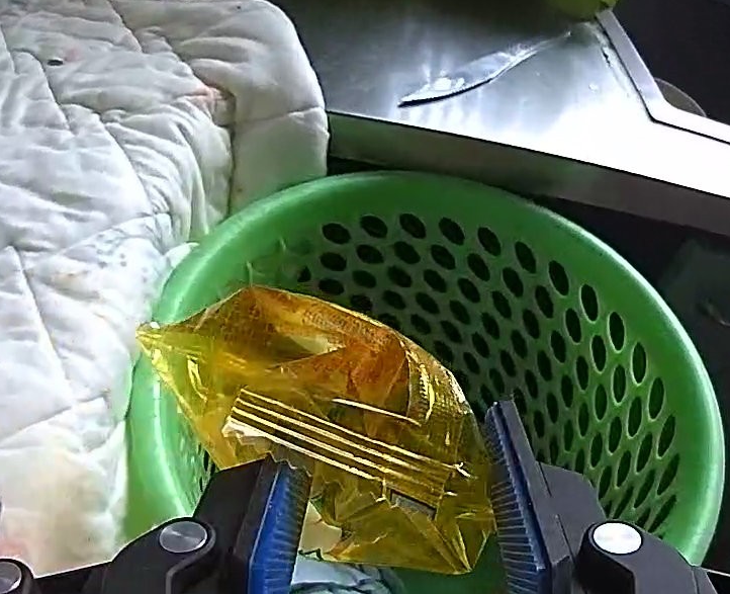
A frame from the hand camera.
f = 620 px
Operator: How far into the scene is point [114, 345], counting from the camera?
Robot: approx. 21.2cm
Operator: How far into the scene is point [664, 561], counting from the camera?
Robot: approx. 6.9cm
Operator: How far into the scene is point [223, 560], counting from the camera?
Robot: approx. 7.8cm
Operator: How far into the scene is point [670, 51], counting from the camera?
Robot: approx. 70.7cm
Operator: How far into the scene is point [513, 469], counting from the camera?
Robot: approx. 9.5cm
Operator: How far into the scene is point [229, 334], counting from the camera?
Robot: approx. 13.3cm
